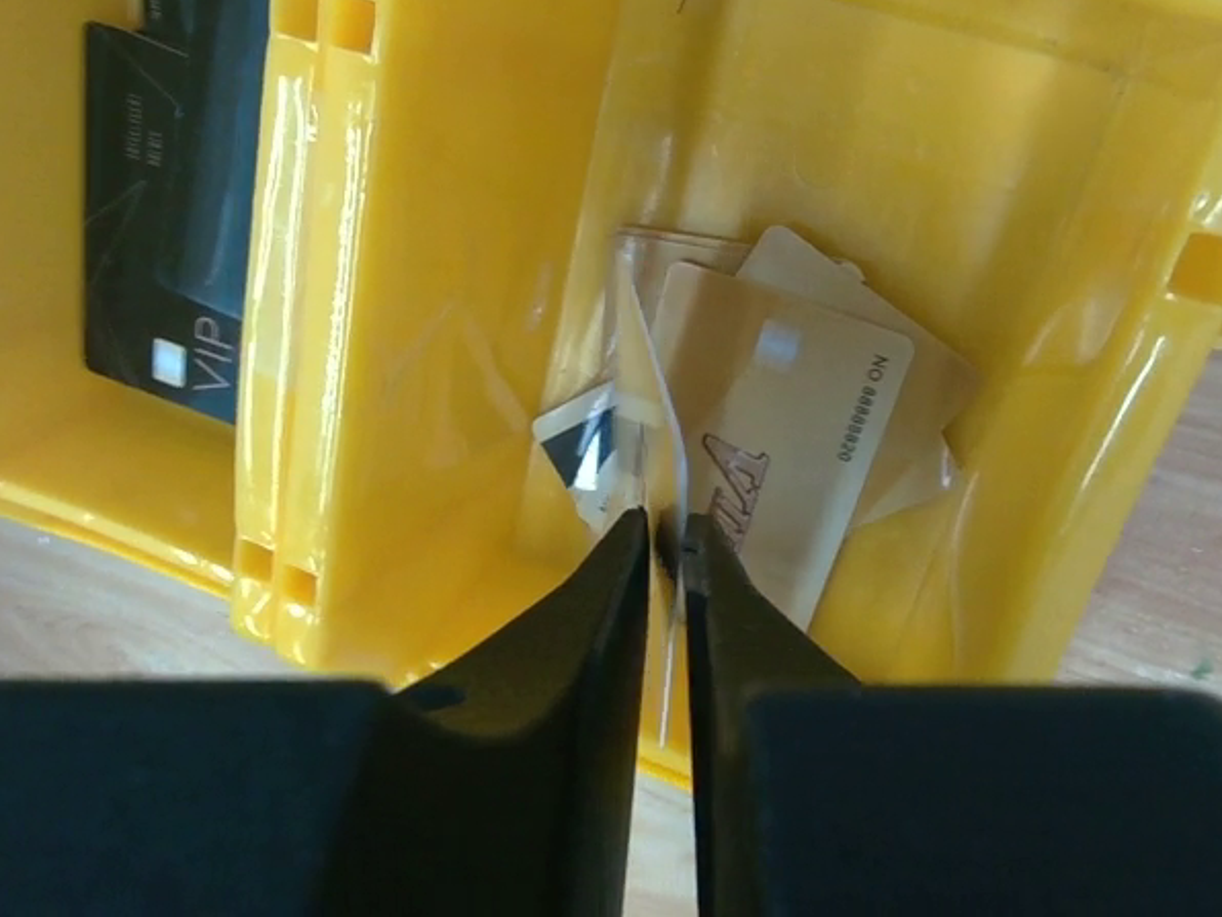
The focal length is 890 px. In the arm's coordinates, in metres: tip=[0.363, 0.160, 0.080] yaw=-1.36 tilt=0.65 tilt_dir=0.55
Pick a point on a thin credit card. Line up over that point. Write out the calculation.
Thin credit card: at (788, 374)
Spot straight below the gripper: (735, 452)
Gap right in the picture ≈ 0.011 m
Gap up in the picture ≈ 0.018 m
Picture right, in the arm's axes = (cos(yaw), sin(yaw)) = (cos(-1.36), sin(-1.36)) = (0.209, -0.978)
Picture up, in the arm's axes = (-sin(yaw), cos(yaw)) = (0.978, 0.209)
Move = gap right · picture right + gap up · picture up = 0.011 · (0.209, -0.978) + 0.018 · (0.978, 0.209) = (0.020, -0.007) m
Goal = tip + move = (0.363, 0.160) + (0.020, -0.007) = (0.383, 0.153) m
Length of the move = √(0.020² + (-0.007)²) = 0.021 m
Lined up to begin with (within 0.02 m)? 0.021 ≥ 0.02, so no
